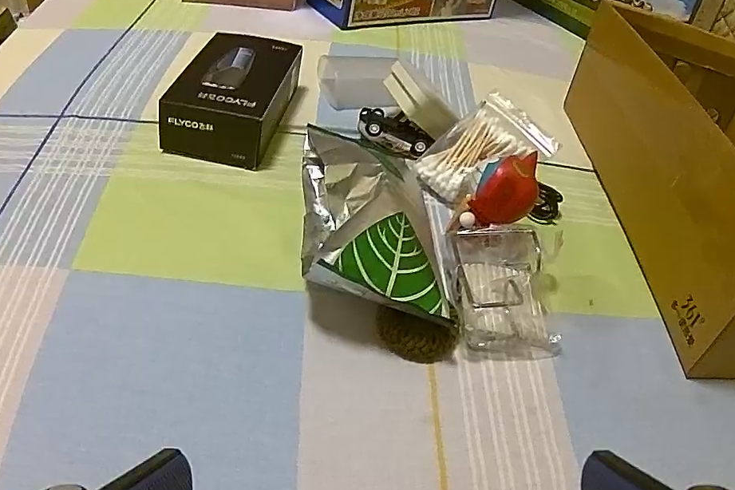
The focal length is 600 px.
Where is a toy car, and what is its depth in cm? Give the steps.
Pixel: (384, 127)
Edges: (361, 112), (425, 150)
Apparent size = √((425 − 361)² + (150 − 112)²) = 74 px
Actual size ≈ 5.8 cm
Depth = focal length × actual size ÷ apparent size = 600 × 5.8 ÷ 74 = 47.0 cm
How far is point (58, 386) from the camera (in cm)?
27.0
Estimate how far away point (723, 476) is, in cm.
30.6
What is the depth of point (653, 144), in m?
0.393
